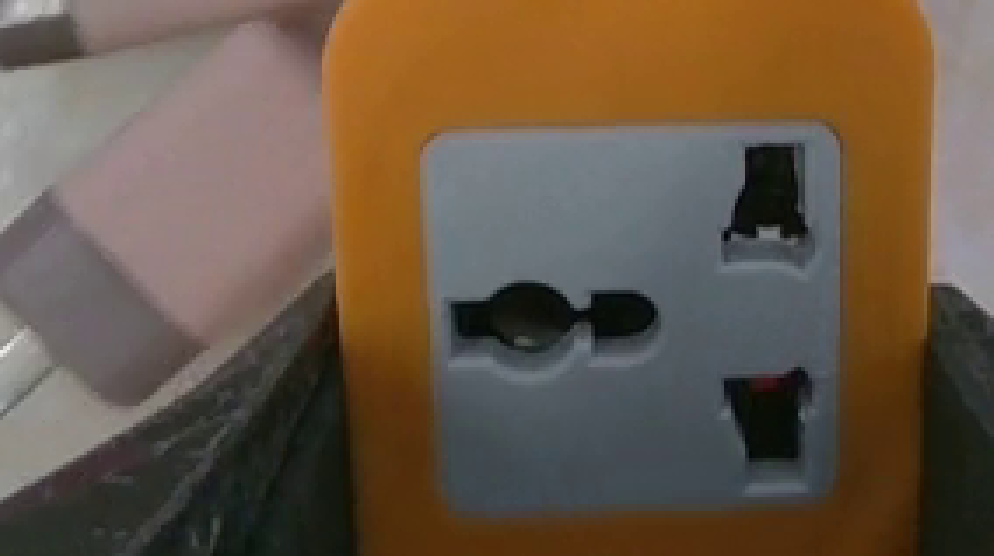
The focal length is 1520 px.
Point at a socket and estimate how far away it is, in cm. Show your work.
Location: (631, 243)
Endpoints: (435, 325), (840, 315)
Span in pixels = sqrt((840 - 435)^2 + (325 - 315)^2) = 405 px
True span ≈ 3.2 cm
Depth = focal length * true span / span in pixels = 1520 * 3.2 / 405 = 12.0 cm
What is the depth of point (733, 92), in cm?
11.7
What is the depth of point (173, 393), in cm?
20.7
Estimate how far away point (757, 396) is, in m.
0.124
